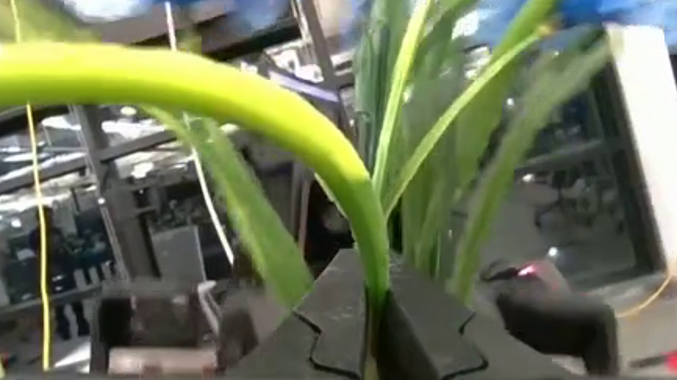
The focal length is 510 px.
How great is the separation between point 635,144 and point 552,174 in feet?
1.865

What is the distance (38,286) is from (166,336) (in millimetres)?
3654

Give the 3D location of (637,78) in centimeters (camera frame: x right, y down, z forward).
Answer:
(171.5, -64.1, 301.3)

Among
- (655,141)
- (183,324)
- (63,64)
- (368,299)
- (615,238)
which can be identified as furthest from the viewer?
(615,238)

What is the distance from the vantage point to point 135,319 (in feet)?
0.568

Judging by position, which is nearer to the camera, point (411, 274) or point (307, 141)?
point (307, 141)

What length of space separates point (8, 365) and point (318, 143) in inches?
100.70

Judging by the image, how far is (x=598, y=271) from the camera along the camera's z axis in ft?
11.712

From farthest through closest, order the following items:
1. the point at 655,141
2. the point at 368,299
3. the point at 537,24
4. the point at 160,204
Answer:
the point at 655,141, the point at 160,204, the point at 537,24, the point at 368,299

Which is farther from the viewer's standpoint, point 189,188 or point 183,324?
point 189,188

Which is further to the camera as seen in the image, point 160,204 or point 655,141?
point 655,141

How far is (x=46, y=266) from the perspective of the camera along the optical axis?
3222 mm

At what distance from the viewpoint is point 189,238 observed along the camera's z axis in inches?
112.86

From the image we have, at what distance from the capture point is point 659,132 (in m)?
3.004

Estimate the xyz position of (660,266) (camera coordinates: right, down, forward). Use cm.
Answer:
(201.7, 48.2, 329.0)

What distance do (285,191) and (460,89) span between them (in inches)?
5.57

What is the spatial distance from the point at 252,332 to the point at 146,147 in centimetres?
330.7

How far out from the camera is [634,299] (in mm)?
3033

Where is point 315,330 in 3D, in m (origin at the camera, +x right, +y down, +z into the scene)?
(-0.003, 0.020, 0.070)

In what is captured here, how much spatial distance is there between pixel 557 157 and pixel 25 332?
379.1cm

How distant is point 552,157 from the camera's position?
361.7 cm

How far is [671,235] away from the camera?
312.9 centimetres

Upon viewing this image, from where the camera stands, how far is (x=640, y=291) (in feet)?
10.315
